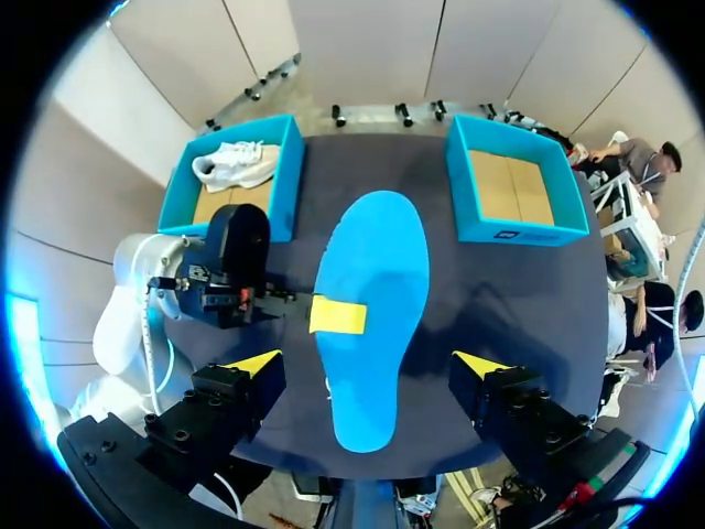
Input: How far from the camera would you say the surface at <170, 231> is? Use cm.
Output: 42.1 centimetres.
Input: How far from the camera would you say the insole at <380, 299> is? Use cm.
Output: 17.4 centimetres.
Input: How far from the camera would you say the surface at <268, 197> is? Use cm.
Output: 56.5 centimetres.
